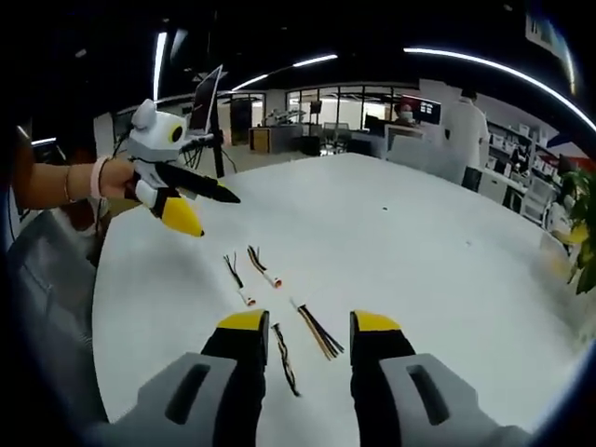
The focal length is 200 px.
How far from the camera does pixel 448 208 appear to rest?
0.457 metres

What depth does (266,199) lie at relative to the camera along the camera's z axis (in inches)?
18.15

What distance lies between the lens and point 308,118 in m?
4.998

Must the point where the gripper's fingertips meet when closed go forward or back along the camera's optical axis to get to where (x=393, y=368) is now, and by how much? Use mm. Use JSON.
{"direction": "back", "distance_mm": 75}

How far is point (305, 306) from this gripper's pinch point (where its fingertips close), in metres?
0.082

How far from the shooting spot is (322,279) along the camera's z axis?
244mm

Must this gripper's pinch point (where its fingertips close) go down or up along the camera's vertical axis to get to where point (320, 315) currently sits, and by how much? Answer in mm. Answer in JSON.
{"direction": "down", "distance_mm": 39}

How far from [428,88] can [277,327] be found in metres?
5.430

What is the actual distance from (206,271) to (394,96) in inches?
228.94

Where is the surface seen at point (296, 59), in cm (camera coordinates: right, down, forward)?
(-19.9, -405.8, 344.1)

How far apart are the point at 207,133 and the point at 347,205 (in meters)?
0.478

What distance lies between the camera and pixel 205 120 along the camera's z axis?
0.502 metres

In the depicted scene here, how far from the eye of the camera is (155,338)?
0.145 m

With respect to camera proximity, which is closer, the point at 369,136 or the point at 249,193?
the point at 249,193

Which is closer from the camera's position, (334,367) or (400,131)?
(334,367)

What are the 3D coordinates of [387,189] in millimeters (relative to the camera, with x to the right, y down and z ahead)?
(249, -115, 548)

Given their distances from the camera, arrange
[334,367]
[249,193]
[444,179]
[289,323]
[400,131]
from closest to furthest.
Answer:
[334,367] < [289,323] < [249,193] < [444,179] < [400,131]

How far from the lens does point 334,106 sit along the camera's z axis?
5054 millimetres

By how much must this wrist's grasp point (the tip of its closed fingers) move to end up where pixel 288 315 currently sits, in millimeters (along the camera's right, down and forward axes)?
(-29, 39, 69)

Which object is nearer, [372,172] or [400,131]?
[372,172]

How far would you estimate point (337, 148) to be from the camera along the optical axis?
181.93 inches

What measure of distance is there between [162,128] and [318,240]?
28.5 cm

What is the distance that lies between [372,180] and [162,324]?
66.1 centimetres

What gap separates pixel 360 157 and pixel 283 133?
422.0cm

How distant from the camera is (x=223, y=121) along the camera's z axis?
466.4cm

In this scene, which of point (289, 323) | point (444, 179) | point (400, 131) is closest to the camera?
point (289, 323)

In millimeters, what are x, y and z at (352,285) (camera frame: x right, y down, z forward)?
(60, 72, 235)
